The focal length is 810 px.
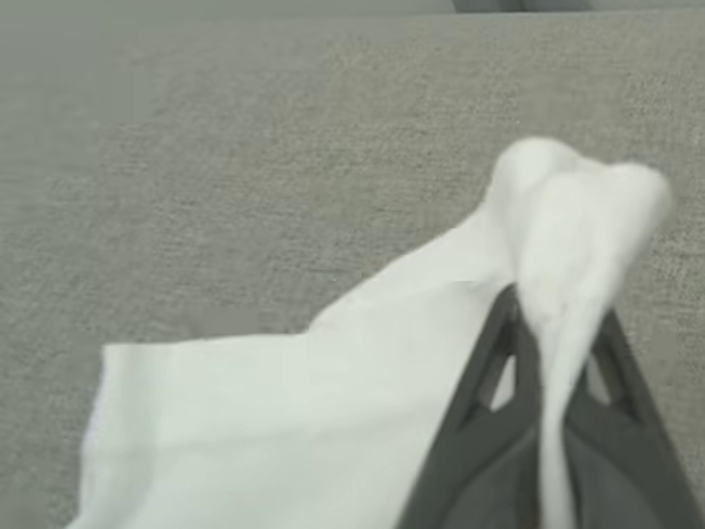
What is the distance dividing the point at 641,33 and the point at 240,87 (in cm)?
14.0

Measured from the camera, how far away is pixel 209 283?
0.230 meters

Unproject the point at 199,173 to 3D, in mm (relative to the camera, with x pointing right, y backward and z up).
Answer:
(-46, -266, 29)

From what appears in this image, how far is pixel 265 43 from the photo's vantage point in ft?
1.025

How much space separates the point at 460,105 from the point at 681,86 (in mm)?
66

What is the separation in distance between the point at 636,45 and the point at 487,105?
0.050 m

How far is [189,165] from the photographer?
0.270 metres

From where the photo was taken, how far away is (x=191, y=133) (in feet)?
0.927

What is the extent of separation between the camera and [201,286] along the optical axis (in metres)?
0.230

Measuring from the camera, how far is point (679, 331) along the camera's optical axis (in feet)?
0.543

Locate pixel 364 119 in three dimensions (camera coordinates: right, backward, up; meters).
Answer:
(0.004, -0.255, 0.045)

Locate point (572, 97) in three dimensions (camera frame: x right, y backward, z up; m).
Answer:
(0.063, -0.228, 0.049)

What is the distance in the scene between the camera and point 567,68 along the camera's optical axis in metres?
0.238

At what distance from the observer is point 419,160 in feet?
0.764

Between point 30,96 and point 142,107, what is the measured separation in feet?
0.197

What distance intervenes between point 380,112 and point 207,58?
0.312ft

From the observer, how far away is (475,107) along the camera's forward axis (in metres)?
0.241
